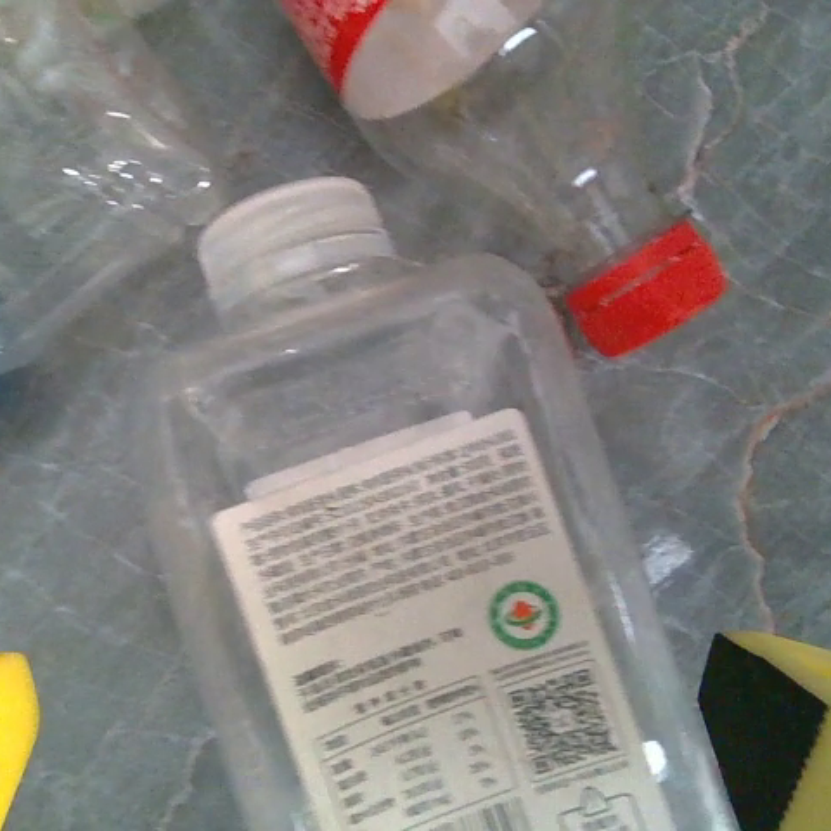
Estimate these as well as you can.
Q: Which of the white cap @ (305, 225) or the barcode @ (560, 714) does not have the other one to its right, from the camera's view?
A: the barcode
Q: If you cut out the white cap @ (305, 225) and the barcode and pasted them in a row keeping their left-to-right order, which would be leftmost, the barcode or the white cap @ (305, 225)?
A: the white cap
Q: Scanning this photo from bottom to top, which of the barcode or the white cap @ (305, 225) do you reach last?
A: the white cap
